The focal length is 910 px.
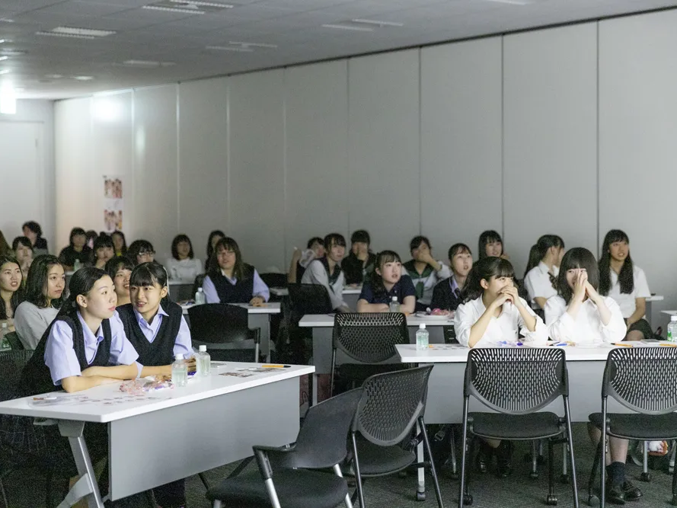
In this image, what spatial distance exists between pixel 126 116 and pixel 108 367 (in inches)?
440

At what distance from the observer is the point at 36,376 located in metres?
4.38

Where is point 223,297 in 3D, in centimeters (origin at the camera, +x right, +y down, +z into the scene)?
(-110, 41, 863)

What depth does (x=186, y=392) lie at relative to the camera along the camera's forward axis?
13.7ft

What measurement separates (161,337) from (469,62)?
260 inches

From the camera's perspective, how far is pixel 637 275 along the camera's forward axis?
7.91 m

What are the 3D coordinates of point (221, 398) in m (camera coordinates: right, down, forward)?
(-0.57, 0.70, 4.38)

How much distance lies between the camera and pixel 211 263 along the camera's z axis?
28.5 ft

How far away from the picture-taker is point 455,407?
5222mm

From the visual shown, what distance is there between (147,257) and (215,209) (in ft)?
14.5

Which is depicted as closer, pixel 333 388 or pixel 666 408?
pixel 666 408

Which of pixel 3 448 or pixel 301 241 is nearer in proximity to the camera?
pixel 3 448

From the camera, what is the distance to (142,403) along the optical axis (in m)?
3.92

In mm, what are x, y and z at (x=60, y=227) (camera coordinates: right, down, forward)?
(-5118, -491, 16635)

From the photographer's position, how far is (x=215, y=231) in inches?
497

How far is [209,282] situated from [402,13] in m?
3.30

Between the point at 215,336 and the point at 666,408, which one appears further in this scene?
the point at 215,336

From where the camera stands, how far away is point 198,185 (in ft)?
45.8

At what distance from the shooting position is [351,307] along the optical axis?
9.75m

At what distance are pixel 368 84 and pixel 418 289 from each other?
372 cm

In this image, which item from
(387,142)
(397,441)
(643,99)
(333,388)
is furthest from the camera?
(387,142)

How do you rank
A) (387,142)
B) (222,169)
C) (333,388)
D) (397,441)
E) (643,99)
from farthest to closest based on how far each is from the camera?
(222,169)
(387,142)
(643,99)
(333,388)
(397,441)

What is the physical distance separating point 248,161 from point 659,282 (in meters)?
6.27
